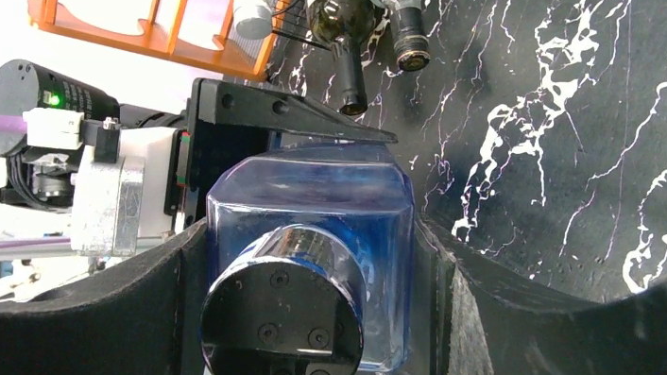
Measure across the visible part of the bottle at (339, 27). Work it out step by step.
Real size ≈ 6.8 cm
Opposite edges: (310, 30), (374, 24)
Apparent size = sqrt((374 - 310)^2 + (30 - 24)^2) = 64 px
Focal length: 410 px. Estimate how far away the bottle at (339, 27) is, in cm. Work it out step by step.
Distance from the camera = focal length * real size / apparent size = 410 * 6.8 / 64 = 43.6 cm
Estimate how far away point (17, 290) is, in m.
1.202
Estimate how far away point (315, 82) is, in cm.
55.3
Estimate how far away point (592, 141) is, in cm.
29.1
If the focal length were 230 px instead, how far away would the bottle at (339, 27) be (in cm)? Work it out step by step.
Distance from the camera = focal length * real size / apparent size = 230 * 6.8 / 64 = 24.4 cm
